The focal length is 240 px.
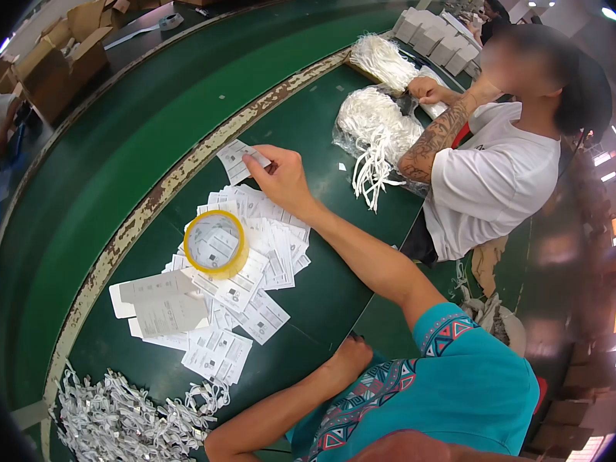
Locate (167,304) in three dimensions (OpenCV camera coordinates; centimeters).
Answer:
(-22.6, 11.9, 31.8)

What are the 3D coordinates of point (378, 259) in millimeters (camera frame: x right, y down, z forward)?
(115, 47, 374)

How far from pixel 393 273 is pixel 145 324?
0.427 metres

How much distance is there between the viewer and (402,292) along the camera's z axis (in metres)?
0.379

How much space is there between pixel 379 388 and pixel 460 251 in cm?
49.3

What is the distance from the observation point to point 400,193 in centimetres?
48.7

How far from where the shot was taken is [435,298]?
364mm

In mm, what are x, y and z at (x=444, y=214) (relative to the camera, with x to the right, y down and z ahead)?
(384, -46, 589)

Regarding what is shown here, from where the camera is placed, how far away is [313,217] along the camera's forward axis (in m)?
0.374

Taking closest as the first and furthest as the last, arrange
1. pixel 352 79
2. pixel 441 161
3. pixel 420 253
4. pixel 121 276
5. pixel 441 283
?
1. pixel 121 276
2. pixel 441 161
3. pixel 352 79
4. pixel 420 253
5. pixel 441 283

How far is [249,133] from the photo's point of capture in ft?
1.434

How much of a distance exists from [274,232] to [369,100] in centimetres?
39.1

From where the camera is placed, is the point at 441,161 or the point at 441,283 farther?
the point at 441,283

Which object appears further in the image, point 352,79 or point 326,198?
point 352,79

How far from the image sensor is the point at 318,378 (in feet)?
1.089

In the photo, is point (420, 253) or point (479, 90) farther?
point (420, 253)

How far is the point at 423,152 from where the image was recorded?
414mm

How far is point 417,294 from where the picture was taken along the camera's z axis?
1.207 feet

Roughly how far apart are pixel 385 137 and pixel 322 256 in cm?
28.5

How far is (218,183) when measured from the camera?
39.7 centimetres

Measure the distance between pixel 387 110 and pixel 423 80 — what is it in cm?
14.1

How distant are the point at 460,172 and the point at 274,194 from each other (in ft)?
1.163

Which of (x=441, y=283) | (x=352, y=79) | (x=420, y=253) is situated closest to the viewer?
(x=352, y=79)
